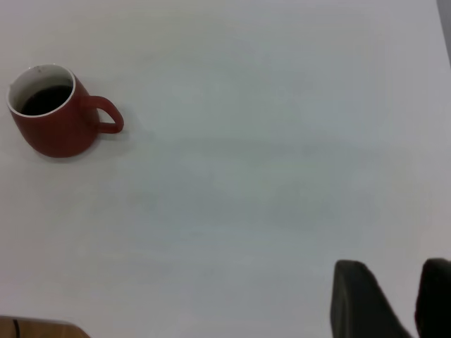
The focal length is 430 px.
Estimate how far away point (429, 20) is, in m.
0.71
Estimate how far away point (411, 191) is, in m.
0.55
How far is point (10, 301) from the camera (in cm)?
47.8
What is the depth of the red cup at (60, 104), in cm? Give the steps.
Real span ≈ 11.8 cm
Edges: (39, 65), (85, 150)
Span in the image = √((85 − 39)² + (150 − 65)²) = 97 px
Depth = focal length × real span ÷ span in the image = 430 × 11.8 ÷ 97 = 52.3 cm
